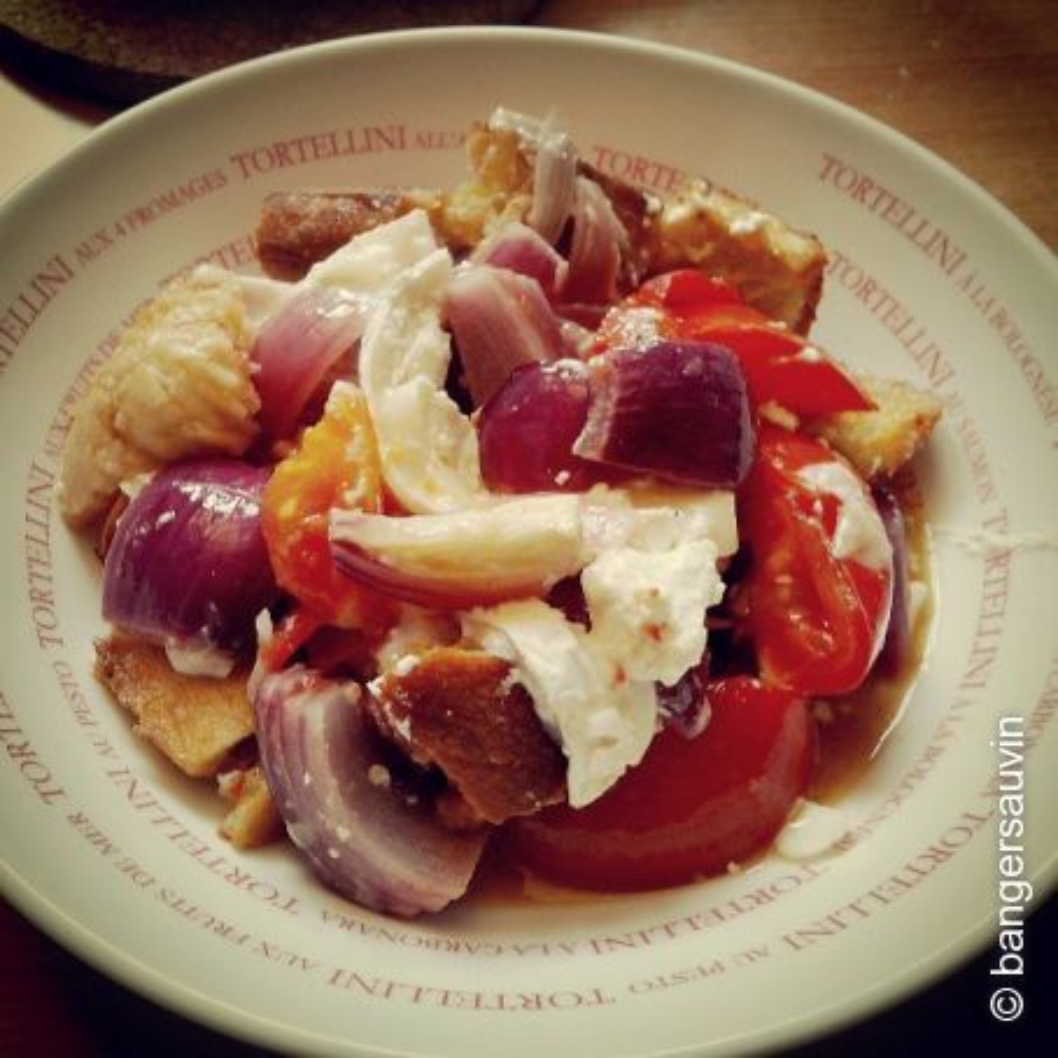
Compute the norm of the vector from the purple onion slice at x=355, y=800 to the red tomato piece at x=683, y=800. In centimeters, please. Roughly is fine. 7
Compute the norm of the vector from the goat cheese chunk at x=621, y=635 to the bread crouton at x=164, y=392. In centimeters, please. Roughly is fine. 11
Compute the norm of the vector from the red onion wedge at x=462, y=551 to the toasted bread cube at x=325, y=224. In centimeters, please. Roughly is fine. 12
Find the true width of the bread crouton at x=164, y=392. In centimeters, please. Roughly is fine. 3
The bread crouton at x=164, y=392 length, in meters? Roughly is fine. 0.06
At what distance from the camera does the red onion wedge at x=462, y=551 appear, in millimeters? 392
